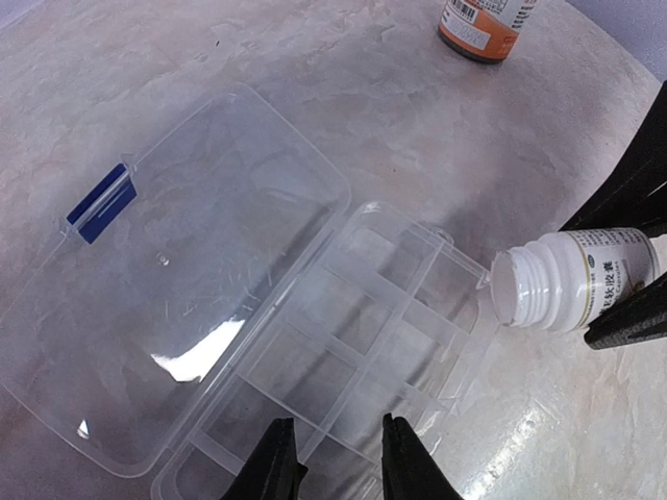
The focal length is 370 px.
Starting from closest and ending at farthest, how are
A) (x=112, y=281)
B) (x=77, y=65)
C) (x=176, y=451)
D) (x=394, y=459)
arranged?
(x=394, y=459) → (x=176, y=451) → (x=112, y=281) → (x=77, y=65)

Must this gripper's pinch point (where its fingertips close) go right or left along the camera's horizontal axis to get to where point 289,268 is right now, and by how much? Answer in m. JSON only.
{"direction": "left", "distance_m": 0.018}

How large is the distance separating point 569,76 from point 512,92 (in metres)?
0.084

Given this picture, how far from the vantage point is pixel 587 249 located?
0.092 metres

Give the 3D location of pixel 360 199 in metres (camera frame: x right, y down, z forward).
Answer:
(0.011, -0.021, 0.152)

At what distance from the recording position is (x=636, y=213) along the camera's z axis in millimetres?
96

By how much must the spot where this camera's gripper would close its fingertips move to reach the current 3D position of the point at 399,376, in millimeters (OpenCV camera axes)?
(22, -6, 31)

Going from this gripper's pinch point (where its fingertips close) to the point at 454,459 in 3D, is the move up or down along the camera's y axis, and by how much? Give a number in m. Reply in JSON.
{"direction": "down", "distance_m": 0.025}

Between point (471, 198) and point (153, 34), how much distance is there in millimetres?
213

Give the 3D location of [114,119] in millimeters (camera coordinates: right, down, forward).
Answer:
(-112, -67, 156)

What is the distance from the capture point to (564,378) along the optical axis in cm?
13.0

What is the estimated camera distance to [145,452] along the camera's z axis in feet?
0.335

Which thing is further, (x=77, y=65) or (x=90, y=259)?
(x=77, y=65)

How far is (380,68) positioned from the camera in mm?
191

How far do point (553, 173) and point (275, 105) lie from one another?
153mm

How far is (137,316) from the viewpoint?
121 mm

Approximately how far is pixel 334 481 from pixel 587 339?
97 millimetres

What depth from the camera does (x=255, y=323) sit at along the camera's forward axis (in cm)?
12.7

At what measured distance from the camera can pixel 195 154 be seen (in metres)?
0.152

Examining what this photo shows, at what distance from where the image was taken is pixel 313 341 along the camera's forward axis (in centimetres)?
12.7

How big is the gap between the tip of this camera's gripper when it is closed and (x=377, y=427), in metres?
0.028

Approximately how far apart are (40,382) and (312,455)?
0.108 meters

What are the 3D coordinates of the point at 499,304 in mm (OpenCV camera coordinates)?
(52, 17, 107)

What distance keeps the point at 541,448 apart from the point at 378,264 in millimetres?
103

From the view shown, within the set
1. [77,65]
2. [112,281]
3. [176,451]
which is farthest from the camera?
[77,65]

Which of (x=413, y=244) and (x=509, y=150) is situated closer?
(x=413, y=244)
